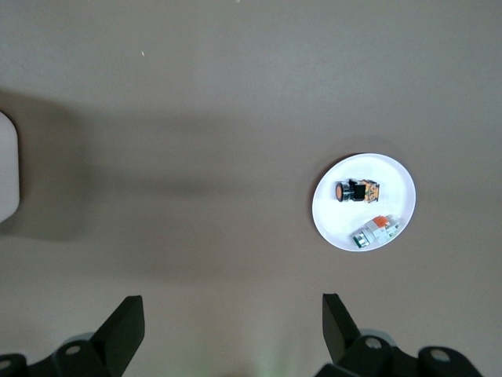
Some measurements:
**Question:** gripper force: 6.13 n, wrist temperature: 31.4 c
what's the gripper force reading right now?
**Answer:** 6.13 n

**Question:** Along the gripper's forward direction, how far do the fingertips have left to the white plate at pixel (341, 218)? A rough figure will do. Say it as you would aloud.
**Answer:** Three hundred ninety-one millimetres.

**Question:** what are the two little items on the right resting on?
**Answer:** a round white plate

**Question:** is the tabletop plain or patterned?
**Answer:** plain, with soft shadows

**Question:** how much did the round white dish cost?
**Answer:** i can't tell its price from a photo.

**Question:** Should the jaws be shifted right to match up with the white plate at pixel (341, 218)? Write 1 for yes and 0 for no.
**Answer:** 1

